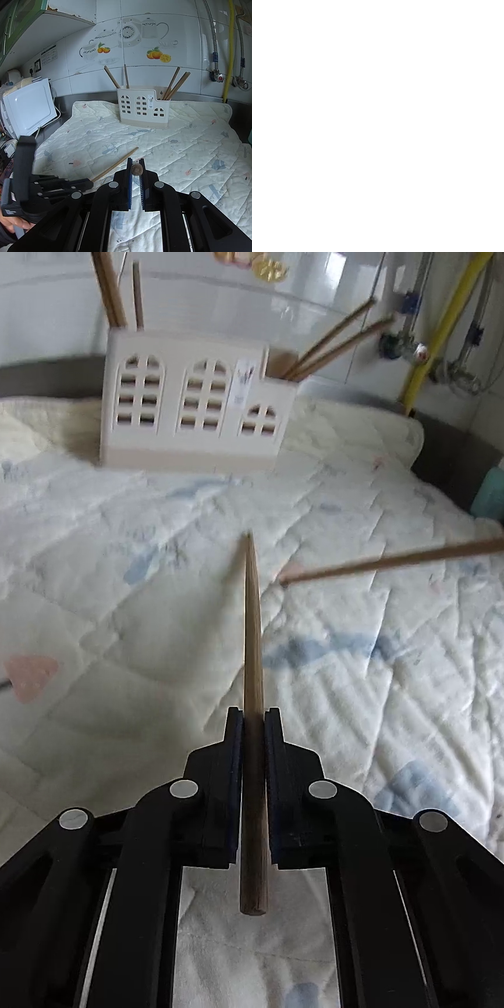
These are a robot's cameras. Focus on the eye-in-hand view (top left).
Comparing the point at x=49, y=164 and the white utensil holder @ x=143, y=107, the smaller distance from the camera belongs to the point at x=49, y=164.
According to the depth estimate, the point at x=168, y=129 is 41.7 cm from the camera.
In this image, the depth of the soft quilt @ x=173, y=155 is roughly 29.6 cm.
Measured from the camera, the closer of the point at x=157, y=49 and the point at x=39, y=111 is the point at x=157, y=49.
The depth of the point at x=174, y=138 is 36.2 cm.
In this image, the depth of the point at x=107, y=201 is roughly 6.1 cm.
